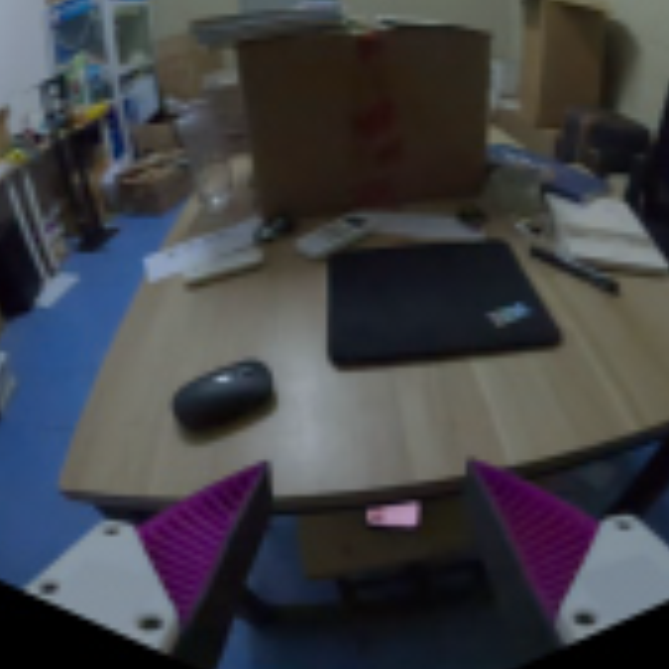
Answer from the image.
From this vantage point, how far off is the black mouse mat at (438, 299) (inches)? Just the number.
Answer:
19.6
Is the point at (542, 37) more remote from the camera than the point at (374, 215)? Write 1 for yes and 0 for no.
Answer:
1
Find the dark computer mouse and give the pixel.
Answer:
(225, 393)
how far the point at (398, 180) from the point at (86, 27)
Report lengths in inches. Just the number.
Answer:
129.3
